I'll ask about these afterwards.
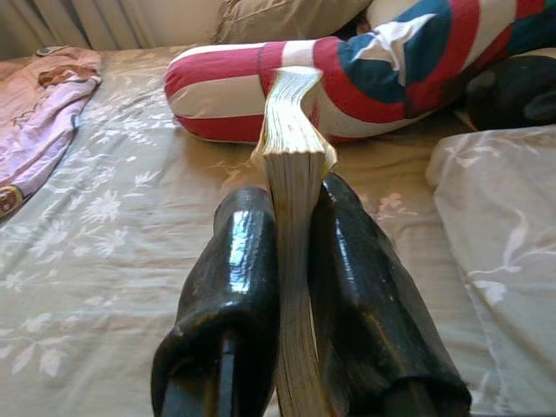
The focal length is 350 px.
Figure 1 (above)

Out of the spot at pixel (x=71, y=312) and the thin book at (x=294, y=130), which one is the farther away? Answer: spot at pixel (x=71, y=312)
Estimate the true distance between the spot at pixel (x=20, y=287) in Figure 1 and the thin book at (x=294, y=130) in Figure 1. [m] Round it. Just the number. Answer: 0.62
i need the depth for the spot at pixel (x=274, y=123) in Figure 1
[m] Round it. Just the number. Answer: 0.09
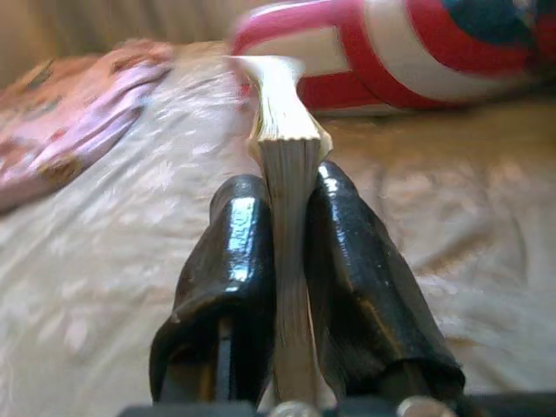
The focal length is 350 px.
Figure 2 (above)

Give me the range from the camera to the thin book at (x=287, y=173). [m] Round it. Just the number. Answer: 0.07
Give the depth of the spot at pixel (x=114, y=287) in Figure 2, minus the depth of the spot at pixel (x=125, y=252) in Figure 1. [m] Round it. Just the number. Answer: -0.16
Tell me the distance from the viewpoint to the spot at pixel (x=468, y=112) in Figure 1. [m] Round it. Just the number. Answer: 0.64
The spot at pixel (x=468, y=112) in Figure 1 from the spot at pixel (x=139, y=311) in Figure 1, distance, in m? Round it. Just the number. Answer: 0.65
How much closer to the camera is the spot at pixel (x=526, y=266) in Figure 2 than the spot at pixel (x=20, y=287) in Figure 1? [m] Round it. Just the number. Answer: 0.20
